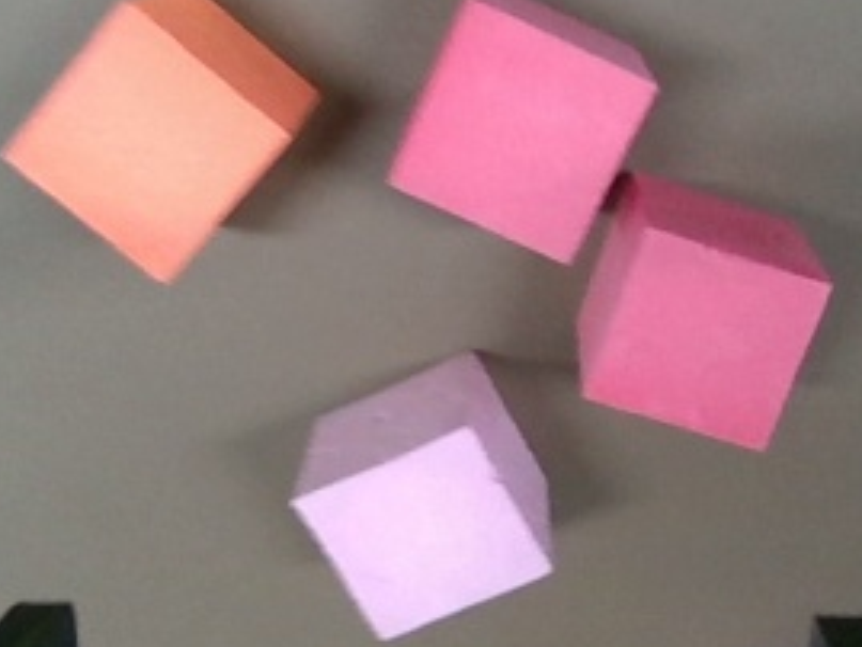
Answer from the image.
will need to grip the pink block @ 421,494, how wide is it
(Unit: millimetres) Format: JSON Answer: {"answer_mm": 77}
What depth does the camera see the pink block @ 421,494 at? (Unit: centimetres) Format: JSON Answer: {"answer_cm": 39.5}
